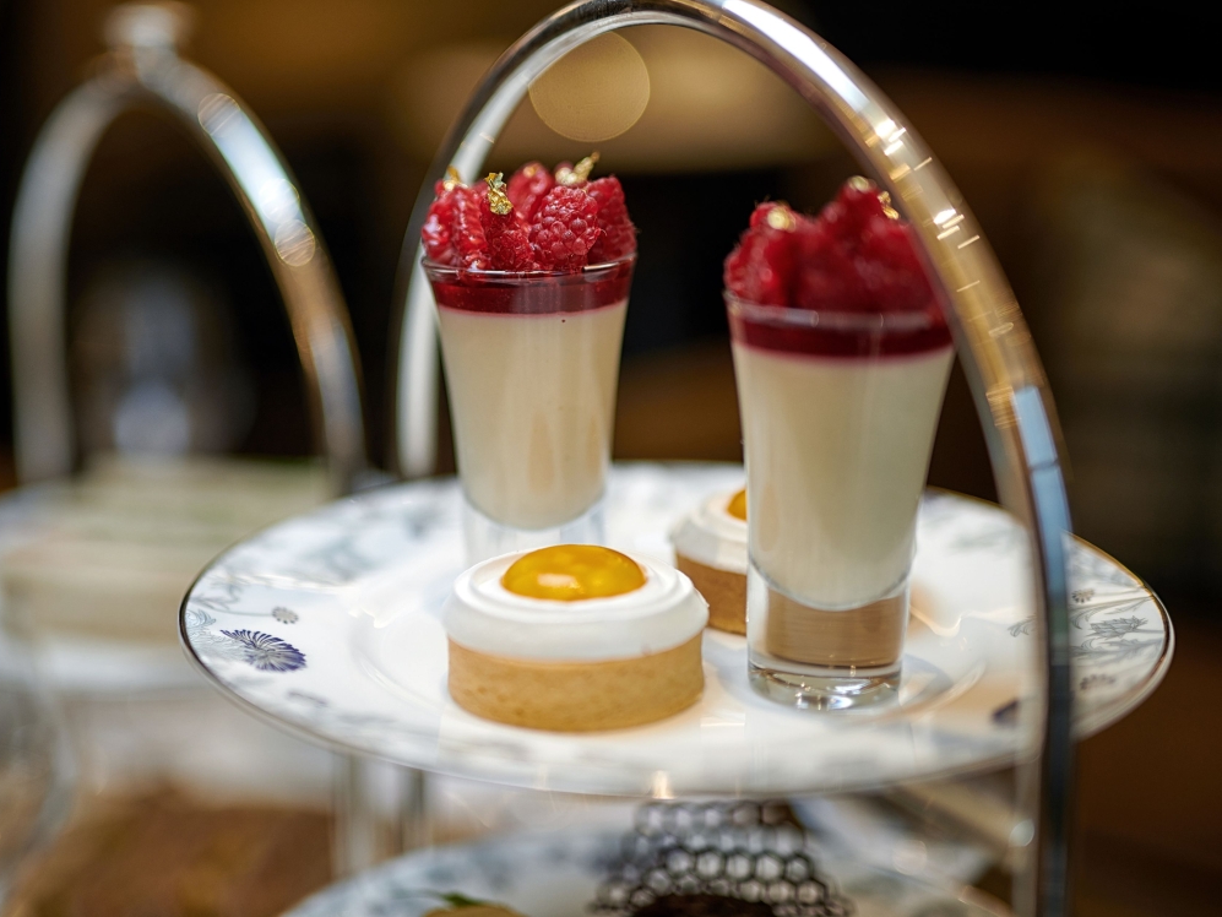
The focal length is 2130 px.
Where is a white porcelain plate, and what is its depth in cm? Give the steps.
Position in the image: (386, 649)
Endpoints: (180, 634), (1166, 663)
Span in the image = sqrt((1166 - 180)^2 + (663 - 634)^2) = 986 px
Actual span ≈ 20.8 cm
Depth = focal length * actual span / span in the image = 2130 * 20.8 / 986 = 44.9 cm
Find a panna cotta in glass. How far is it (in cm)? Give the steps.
Position in the image: (832, 439)
Endpoints: (827, 704), (854, 179)
Span in the image = sqrt((854 - 827)^2 + (704 - 179)^2) = 526 px
Actual span ≈ 10.7 cm
Depth = focal length * actual span / span in the image = 2130 * 10.7 / 526 = 43.3 cm
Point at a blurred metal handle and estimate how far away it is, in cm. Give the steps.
Position in the image: (251, 186)
Endpoints: (110, 19), (340, 490)
Span in the image = sqrt((340 - 110)^2 + (490 - 19)^2) = 524 px
Actual span ≈ 15.7 cm
Depth = focal length * actual span / span in the image = 2130 * 15.7 / 524 = 63.8 cm
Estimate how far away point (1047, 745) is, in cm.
37.5
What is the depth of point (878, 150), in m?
0.384
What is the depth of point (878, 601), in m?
0.442
